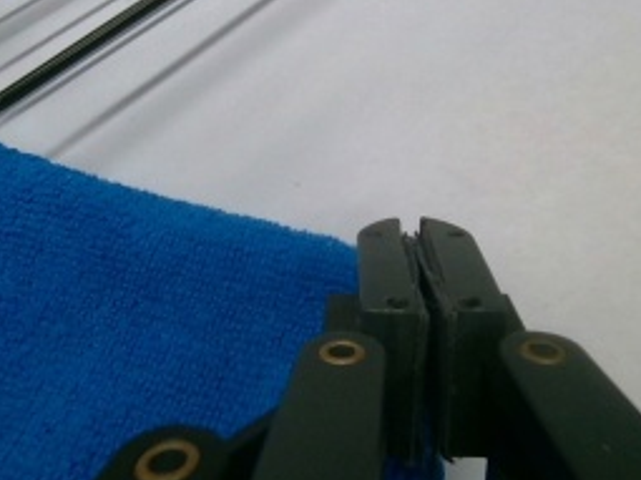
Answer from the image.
Can you tell me whether the surface at (13,96) or the surface at (526,436) is closer to the camera?
surface at (526,436)
I need to know which is nearer the camera, the surface at (511,94) or the surface at (101,287).
surface at (101,287)
How far into the scene is the surface at (292,451), counting from the camera? [mm] Digits only.
55
Estimate, in the real 3D scene, the distance from the surface at (257,121) to the surface at (526,436). [mm] Digits only.
120
i need the depth for the surface at (421,129)
[mm] Digits only.
156
What's the depth of the surface at (257,121) in this frame? [mm] Digits only.
158
